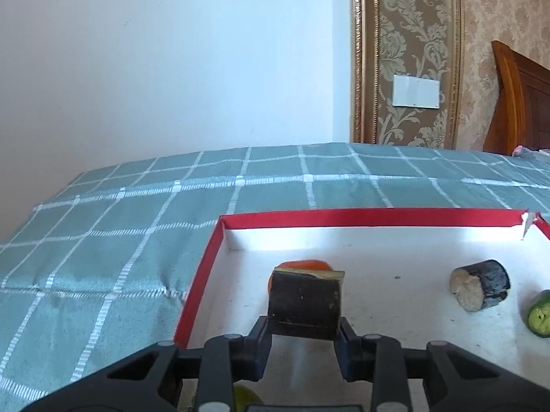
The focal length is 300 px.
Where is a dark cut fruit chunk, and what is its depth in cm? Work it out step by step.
Location: (306, 303)
Endpoints: (268, 297), (340, 305)
Size in pixels = sqrt((340 - 268)^2 + (305 - 297)^2) = 72 px
Real size ≈ 3.2 cm
Distance = focal length * real size / size in pixels = 300 * 3.2 / 72 = 13.3 cm
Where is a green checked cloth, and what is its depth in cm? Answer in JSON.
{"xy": [109, 244], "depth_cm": 27.5}
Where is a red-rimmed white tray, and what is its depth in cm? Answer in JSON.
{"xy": [198, 277], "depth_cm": 18.8}
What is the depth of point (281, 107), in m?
0.728
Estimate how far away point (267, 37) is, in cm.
61.5
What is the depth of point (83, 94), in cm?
52.6
